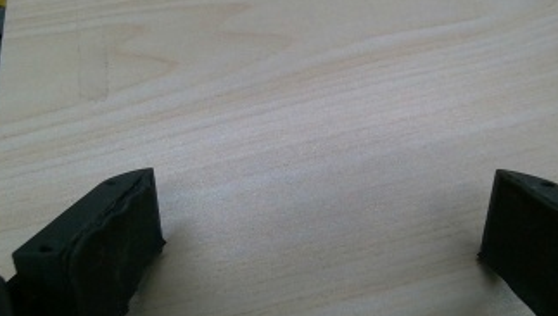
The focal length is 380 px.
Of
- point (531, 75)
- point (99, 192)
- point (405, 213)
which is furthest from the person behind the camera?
point (531, 75)

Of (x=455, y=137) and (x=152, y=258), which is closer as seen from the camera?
(x=152, y=258)

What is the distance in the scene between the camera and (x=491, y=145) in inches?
4.46

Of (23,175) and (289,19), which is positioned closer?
(23,175)

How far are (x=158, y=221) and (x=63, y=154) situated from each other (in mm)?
47

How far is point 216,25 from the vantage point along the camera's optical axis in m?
0.141

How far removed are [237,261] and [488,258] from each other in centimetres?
6.5

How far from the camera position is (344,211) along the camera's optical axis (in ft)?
0.343

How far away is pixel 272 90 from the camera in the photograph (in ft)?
0.413

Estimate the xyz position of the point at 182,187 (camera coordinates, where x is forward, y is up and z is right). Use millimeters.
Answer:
(110, -9, -28)

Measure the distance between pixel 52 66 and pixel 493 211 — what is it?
0.144m

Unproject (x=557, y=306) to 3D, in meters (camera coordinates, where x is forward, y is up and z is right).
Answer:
(0.064, -0.026, 0.049)

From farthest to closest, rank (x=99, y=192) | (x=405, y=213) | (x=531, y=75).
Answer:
(x=531, y=75) > (x=405, y=213) > (x=99, y=192)

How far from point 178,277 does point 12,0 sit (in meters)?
0.133

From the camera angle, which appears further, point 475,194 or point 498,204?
point 475,194

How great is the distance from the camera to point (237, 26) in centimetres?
14.0

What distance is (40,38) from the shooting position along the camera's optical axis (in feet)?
0.461

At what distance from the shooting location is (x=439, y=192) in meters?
0.106

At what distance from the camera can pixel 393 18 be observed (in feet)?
0.462

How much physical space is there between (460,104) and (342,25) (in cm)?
5.1

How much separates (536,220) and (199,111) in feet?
0.313

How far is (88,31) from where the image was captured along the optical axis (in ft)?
0.464

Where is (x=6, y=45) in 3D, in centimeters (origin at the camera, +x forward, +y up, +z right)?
(14.0, 4.1, -9.9)
